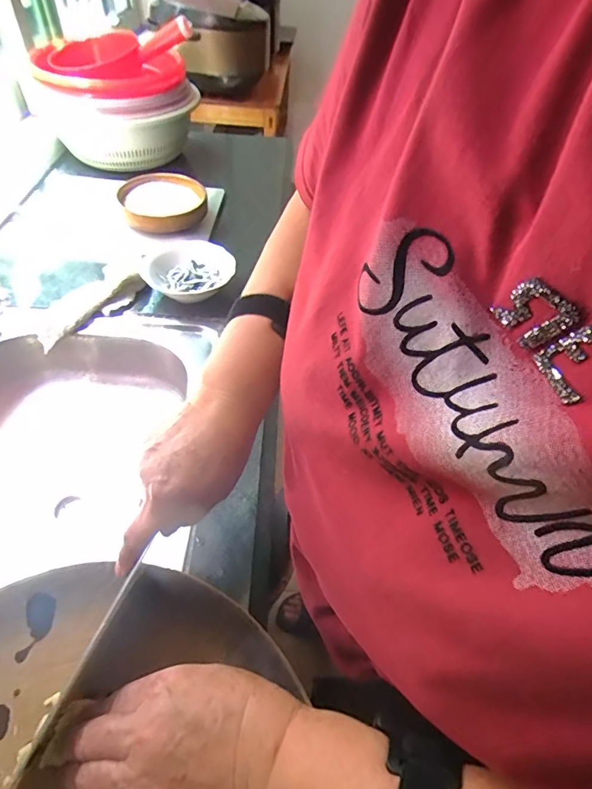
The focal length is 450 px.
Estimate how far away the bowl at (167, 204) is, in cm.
79.9
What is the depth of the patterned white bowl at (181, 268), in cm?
71.1
